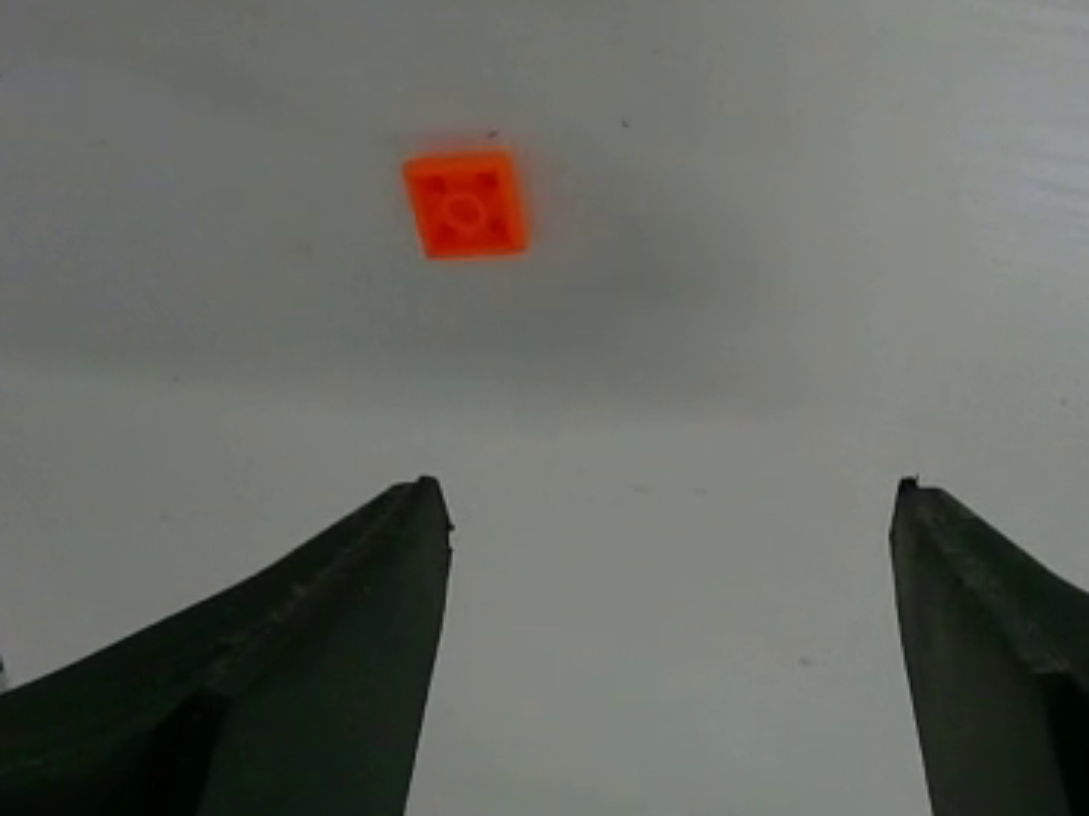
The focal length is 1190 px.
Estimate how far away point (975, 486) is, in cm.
21.2
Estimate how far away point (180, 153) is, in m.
0.182
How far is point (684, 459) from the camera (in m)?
0.213
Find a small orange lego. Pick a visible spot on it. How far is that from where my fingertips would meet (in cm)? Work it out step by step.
Where the fingertips would meet: pixel (664, 507), depth: about 14.9 cm
Small orange lego: pixel (468, 198), depth: about 18.1 cm
Ahead = object depth - fingertip depth = 18.1 - 14.9 = 3.2 cm
Right of the fingertips: about -3.1 cm
Down from the fingertips: about -4.3 cm
Straight-line distance = sqrt(ahead^2 + right^2 + down^2) = sqrt(3.2^2 + (-3.1)^2 + (-4.3)^2) = 6.2 cm
